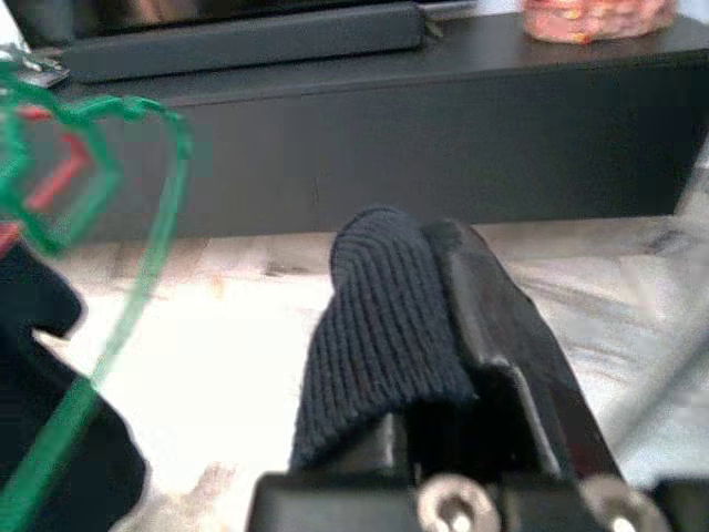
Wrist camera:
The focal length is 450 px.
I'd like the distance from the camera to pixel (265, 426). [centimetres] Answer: Pixel (265, 426) sits 90.2cm from the camera.
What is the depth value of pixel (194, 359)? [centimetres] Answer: The range from the camera to pixel (194, 359) is 105.6cm.
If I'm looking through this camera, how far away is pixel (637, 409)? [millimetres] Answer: The range from the camera to pixel (637, 409) is 310mm.
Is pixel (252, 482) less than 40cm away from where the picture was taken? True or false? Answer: False
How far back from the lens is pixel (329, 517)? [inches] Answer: The camera sees pixel (329, 517) at a depth of 2.1in.
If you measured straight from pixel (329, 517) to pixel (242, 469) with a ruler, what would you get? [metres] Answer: The straight-line distance between pixel (329, 517) and pixel (242, 469) is 0.890m.
